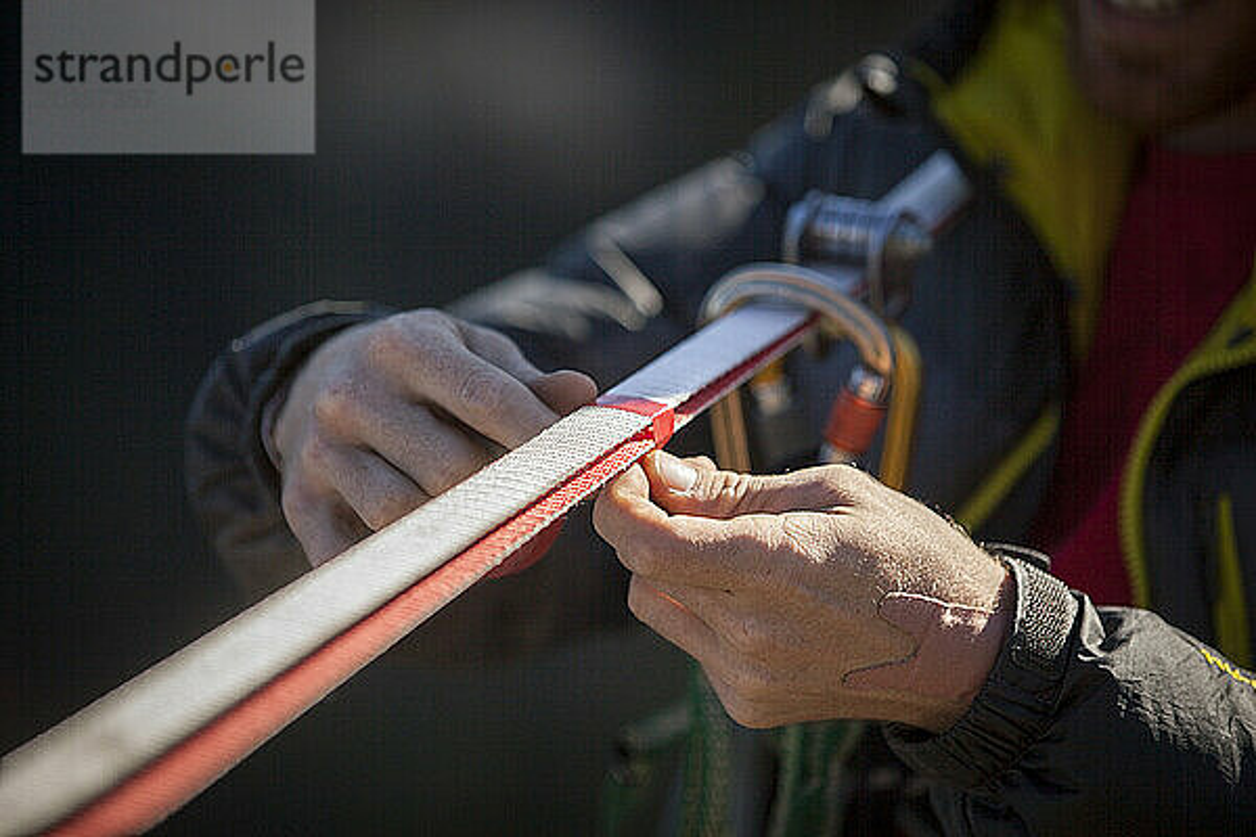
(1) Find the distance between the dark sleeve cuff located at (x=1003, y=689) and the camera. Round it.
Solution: 0.65 meters
